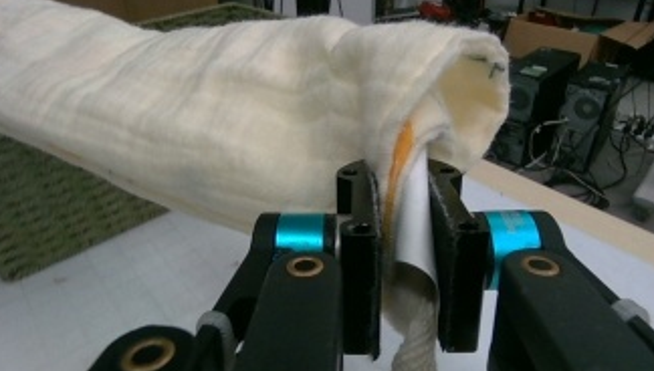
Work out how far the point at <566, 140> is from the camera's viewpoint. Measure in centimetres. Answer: 157.4
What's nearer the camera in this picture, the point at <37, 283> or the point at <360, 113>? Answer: point at <360, 113>
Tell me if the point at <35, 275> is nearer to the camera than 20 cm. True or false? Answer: false
